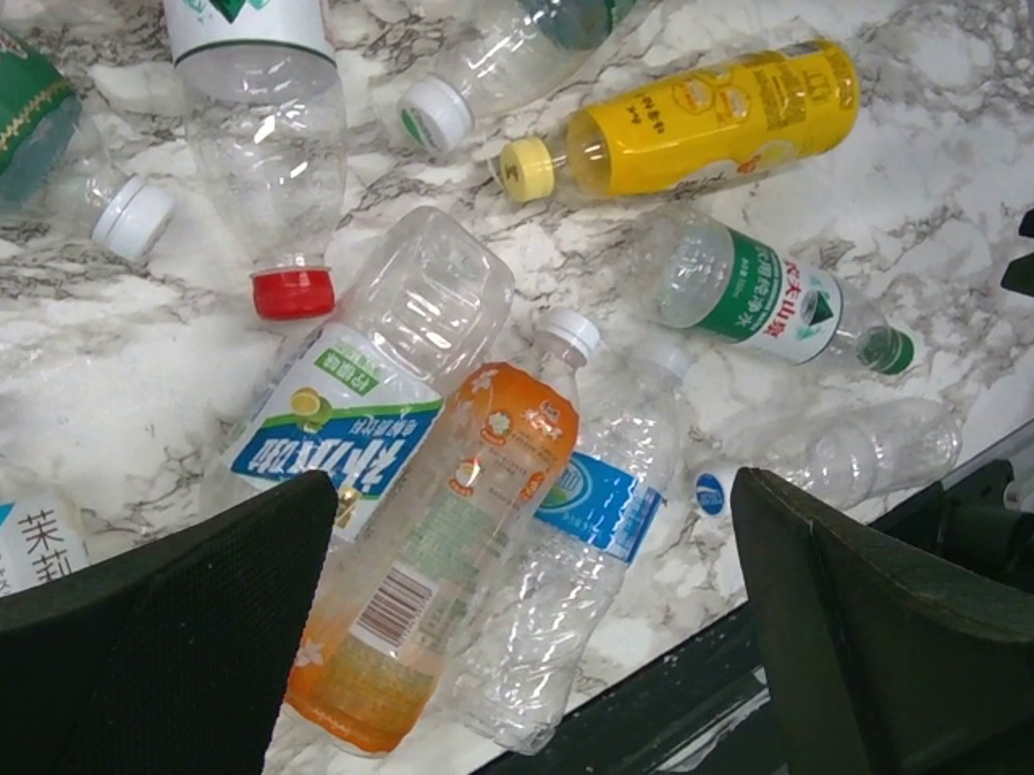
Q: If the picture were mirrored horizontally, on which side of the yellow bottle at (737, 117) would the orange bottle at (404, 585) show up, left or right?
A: right
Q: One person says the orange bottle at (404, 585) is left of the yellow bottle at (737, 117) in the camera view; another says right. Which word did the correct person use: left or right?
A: left
